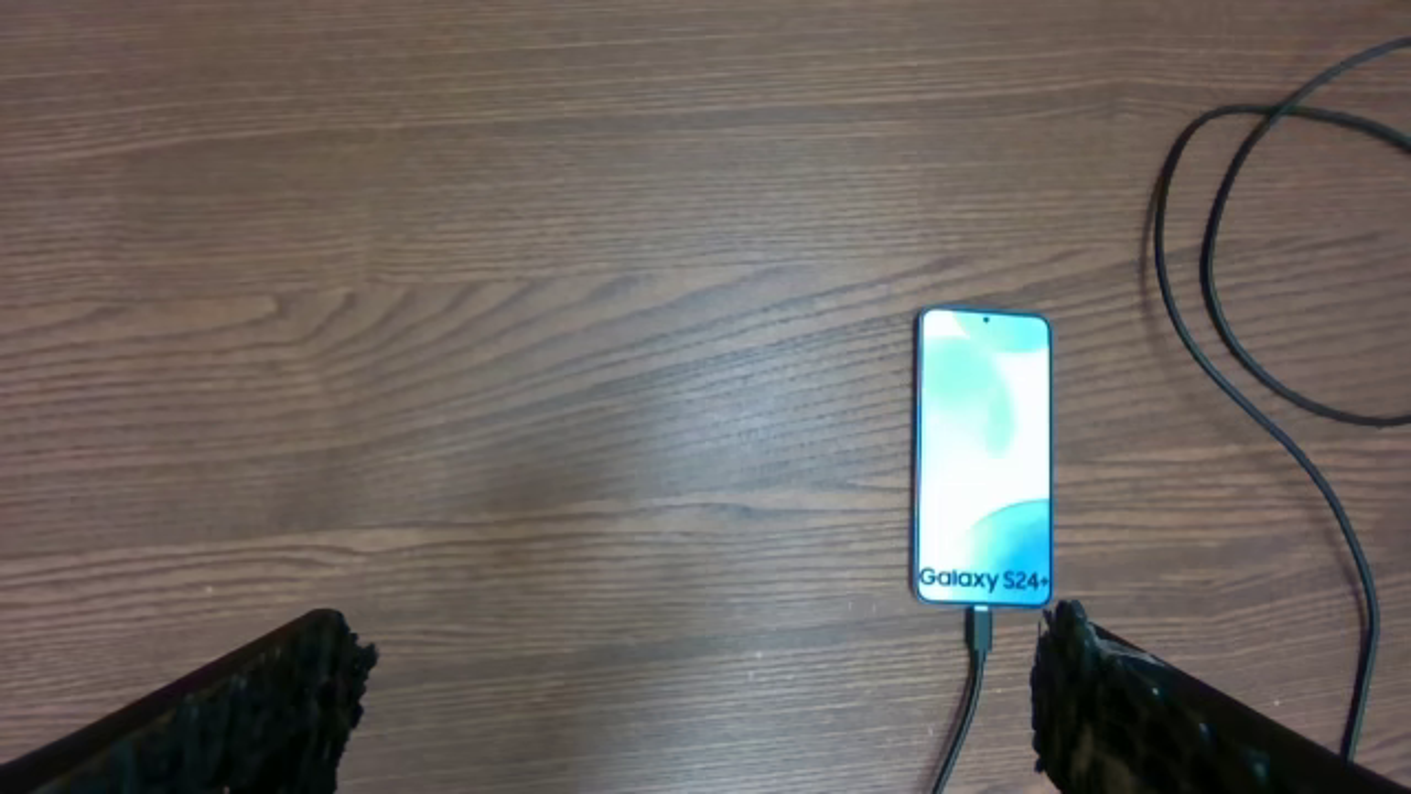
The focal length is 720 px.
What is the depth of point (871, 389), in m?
0.39
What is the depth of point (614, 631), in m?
0.36
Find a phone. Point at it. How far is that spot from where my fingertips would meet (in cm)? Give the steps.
Where the fingertips would meet: pixel (700, 652), depth ≈ 9.5 cm
Phone: pixel (982, 543), depth ≈ 37.7 cm
Forward = object depth - fingertip depth = 37.7 - 9.5 = 28.2 cm
Right of the fingertips ≈ 14.6 cm
Down from the fingertips ≈ 4.3 cm
Distance = √(forward² + right² + down²) = √(28.2² + 14.6² + 4.3²) = 32.0 cm
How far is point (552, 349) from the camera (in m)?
0.38
